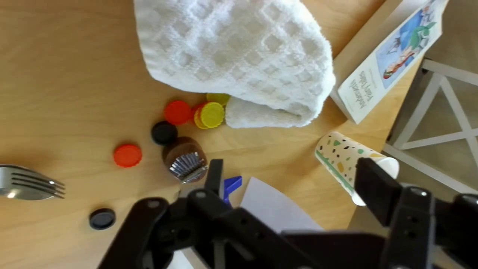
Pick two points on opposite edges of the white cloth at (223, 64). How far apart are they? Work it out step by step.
Real size ≈ 17.2 cm
Opposite edges: (145, 64), (332, 64)
Size in the image = 332 - 145 = 187 px
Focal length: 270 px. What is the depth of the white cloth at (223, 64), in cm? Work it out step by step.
Depth = focal length · real size / size in the image = 270 · 17.2 / 187 = 24.8 cm
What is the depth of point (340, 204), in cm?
65.4
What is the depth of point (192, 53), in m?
0.238
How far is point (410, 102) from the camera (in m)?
0.931
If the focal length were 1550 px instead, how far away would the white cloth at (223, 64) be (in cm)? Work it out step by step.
Depth = focal length · real size / size in the image = 1550 · 17.2 / 187 = 142.6 cm
